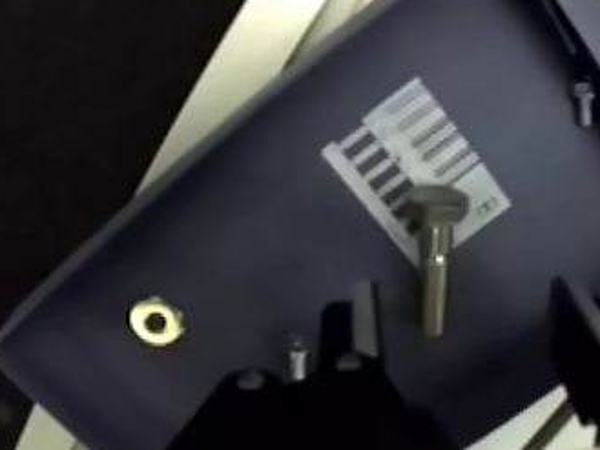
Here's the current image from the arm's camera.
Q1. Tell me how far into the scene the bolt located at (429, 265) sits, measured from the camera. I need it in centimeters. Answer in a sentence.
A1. The bolt located at (429, 265) is at a depth of 20.7 centimeters.

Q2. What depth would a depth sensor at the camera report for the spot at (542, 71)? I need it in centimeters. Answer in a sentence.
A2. From the lens, the spot at (542, 71) is about 19.6 centimeters away.

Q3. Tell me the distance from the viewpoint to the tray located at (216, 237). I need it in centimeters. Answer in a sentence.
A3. From the viewpoint of this photo, the tray located at (216, 237) is 21.6 centimeters away.

